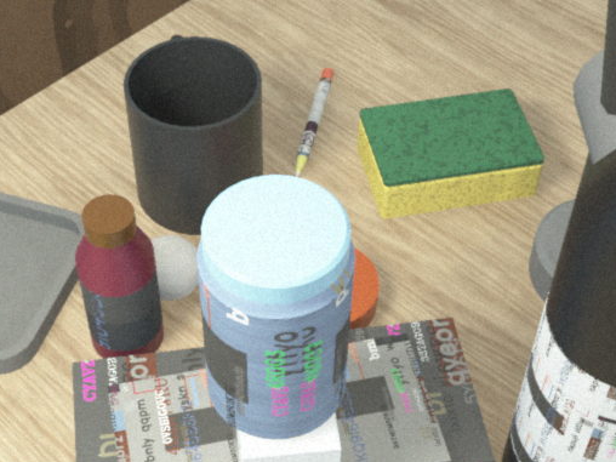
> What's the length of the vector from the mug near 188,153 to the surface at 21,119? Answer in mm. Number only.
194
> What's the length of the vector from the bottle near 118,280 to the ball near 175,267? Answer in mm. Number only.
71
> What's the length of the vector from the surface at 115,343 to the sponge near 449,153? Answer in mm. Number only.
264
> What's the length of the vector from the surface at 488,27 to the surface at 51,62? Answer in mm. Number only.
467
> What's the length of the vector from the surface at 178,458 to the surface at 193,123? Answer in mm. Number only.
279
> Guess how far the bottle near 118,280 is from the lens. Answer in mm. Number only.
687
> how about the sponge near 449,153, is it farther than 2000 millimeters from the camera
No.
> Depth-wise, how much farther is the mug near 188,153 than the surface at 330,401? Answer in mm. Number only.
169
